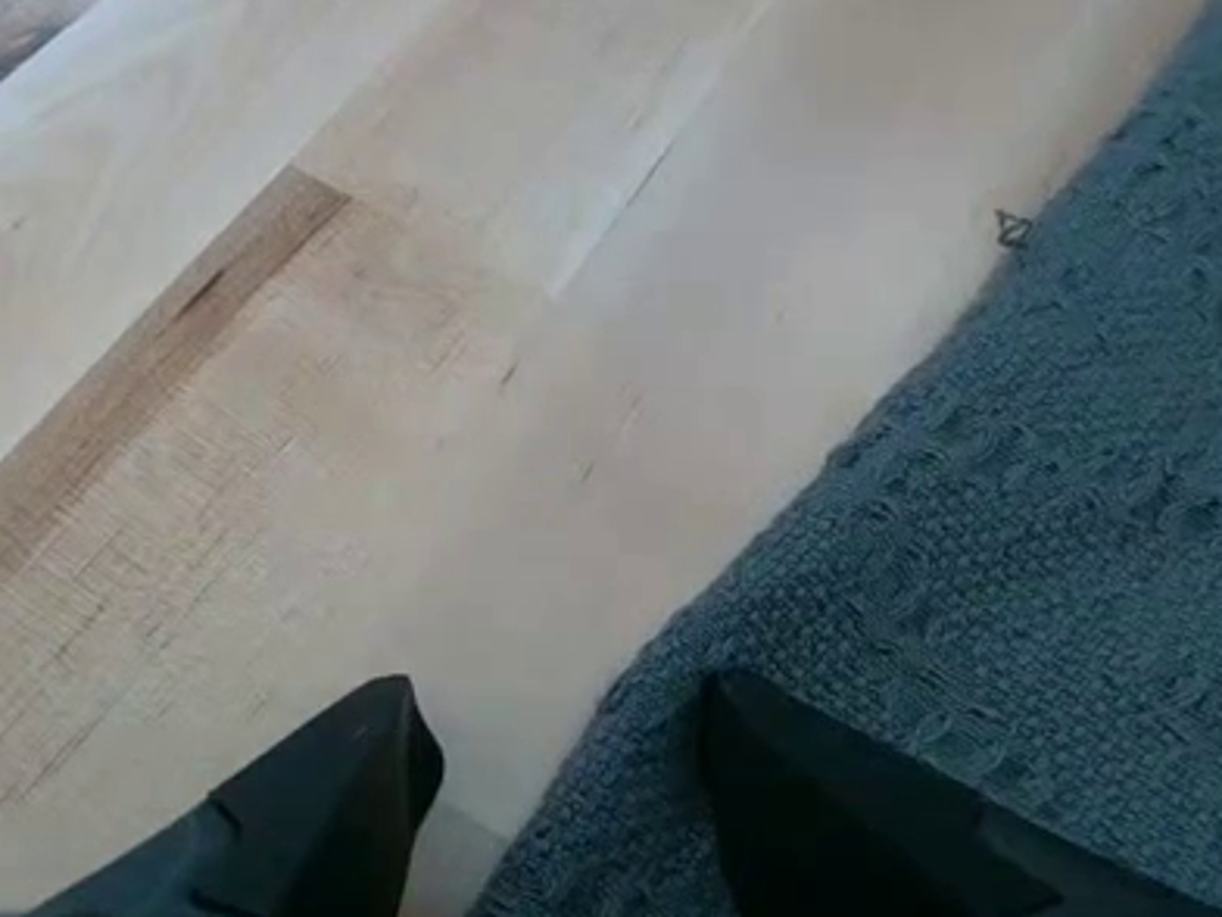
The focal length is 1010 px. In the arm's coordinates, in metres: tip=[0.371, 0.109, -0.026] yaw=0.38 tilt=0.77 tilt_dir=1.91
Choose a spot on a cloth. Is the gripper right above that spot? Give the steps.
Cloth: at (1101, 584)
Where the gripper would land: (568, 729)
Offset right in the picture ≈ 0.066 m
Offset up in the picture ≈ 0.020 m
Picture right, in the arm's axes = (cos(yaw), sin(yaw)) = (cos(0.38), sin(0.38)) = (0.929, 0.371)
Picture up, in the arm's axes = (-sin(yaw), cos(yaw)) = (-0.371, 0.929)
Move = offset right × picture right + offset up × picture up = 0.066 × (0.929, 0.371) + 0.020 × (-0.371, 0.929) = (0.054, 0.043) m
New position = tip + move = (0.371, 0.109) + (0.054, 0.043) = (0.425, 0.152) m
Length of the move = √(0.054² + 0.043²) = 0.069 m
Lined up (within 0.02 m)? 0.069 ≥ 0.02, so no
